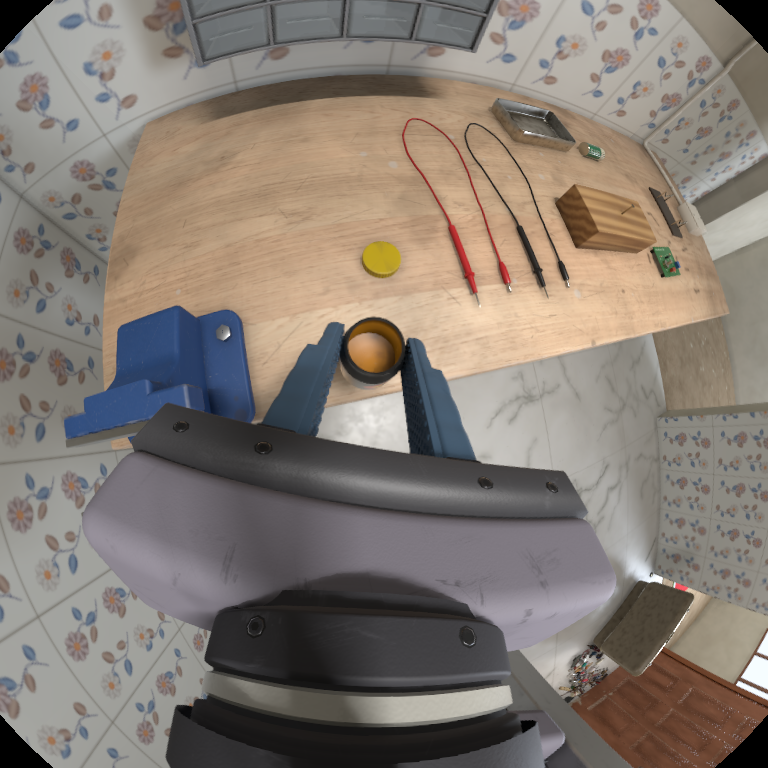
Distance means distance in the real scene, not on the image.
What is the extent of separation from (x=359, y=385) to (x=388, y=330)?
0.045 metres

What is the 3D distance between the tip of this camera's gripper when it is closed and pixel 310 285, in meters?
0.160

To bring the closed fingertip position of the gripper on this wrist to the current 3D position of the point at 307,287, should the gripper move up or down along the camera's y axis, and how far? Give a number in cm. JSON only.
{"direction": "up", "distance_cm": 8.1}

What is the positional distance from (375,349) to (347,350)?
48 mm

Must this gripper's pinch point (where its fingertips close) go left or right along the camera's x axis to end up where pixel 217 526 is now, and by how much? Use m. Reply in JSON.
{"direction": "left", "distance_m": 0.024}

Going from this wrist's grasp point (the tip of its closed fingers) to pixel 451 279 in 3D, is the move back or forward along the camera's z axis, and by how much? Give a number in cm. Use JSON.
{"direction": "forward", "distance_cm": 13.9}

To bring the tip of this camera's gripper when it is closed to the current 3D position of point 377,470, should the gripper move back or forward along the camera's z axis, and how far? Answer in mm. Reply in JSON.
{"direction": "back", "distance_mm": 133}

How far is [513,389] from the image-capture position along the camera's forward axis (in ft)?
4.242

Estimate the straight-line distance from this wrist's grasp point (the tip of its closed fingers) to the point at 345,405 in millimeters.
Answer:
994

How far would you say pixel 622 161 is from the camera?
46.9cm

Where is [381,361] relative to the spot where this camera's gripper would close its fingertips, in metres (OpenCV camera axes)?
(0.006, 0.009, 0.018)

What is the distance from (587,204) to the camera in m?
0.331

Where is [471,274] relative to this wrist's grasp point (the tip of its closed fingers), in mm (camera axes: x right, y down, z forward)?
(111, -104, 130)

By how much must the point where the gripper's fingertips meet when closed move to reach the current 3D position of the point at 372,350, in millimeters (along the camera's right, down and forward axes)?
(-1, 1, 19)

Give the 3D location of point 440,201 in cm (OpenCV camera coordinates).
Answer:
(7.6, -24.7, 35.7)

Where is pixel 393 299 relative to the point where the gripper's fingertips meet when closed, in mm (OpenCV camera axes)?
(18, -69, 126)

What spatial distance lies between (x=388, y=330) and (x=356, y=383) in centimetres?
4.4

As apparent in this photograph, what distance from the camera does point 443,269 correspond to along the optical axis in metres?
0.345

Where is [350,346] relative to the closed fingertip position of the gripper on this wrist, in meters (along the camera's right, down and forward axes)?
(-0.017, -0.002, 0.016)

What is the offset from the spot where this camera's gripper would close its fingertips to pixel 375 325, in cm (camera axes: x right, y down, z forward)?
(0.2, -1.4, 0.0)
